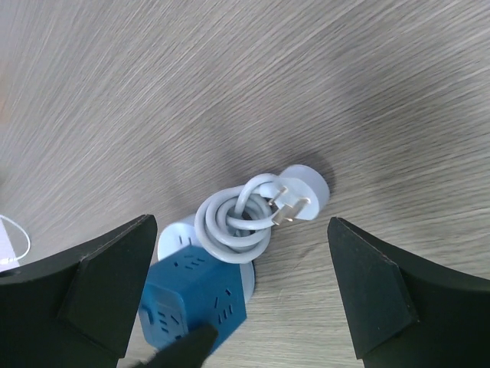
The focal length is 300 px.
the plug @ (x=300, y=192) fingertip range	54 mm
